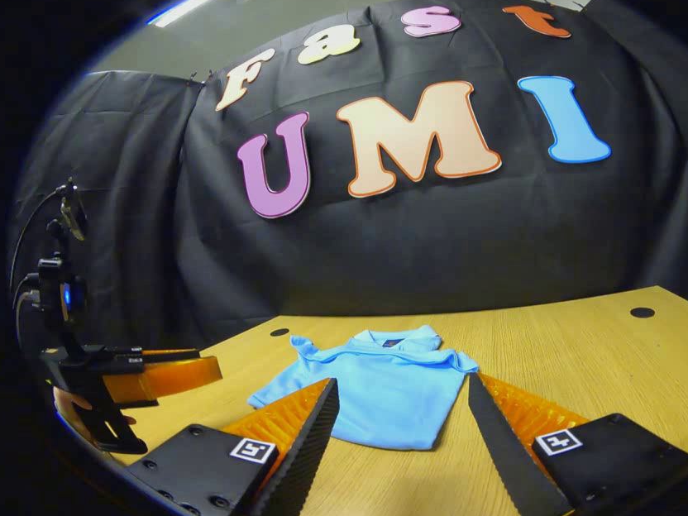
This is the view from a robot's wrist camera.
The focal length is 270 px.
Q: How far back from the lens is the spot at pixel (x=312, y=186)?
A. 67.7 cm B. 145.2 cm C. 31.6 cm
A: A. 67.7 cm
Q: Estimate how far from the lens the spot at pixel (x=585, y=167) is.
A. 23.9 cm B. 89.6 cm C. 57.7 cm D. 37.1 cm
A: D. 37.1 cm
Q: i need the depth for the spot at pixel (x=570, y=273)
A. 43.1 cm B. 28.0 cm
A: A. 43.1 cm
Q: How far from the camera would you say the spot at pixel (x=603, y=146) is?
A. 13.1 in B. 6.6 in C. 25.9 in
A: A. 13.1 in
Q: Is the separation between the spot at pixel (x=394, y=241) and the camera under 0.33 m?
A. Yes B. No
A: B. No
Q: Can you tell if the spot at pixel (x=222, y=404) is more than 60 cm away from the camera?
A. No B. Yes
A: A. No
